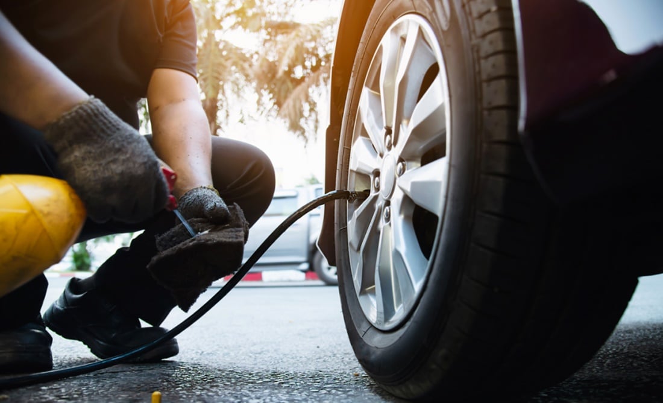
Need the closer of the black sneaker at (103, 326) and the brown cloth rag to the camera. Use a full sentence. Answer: Between the black sneaker at (103, 326) and the brown cloth rag, the one closer to the camera is the brown cloth rag.
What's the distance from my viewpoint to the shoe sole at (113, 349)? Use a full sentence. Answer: The distance from the camera to the shoe sole at (113, 349) is 1514 millimeters.
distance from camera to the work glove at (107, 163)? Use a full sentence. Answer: The range from the camera to the work glove at (107, 163) is 1117 millimeters.
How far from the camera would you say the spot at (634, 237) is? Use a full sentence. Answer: The camera sees the spot at (634, 237) at a depth of 996 millimeters.
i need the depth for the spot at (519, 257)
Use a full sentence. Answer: From the viewpoint of this photo, the spot at (519, 257) is 987 millimeters away.
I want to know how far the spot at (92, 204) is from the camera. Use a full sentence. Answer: Along the camera's viewing axis, the spot at (92, 204) is 1117 millimeters out.
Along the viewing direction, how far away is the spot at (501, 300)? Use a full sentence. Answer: Looking through the camera, the spot at (501, 300) is about 1001 millimeters away.
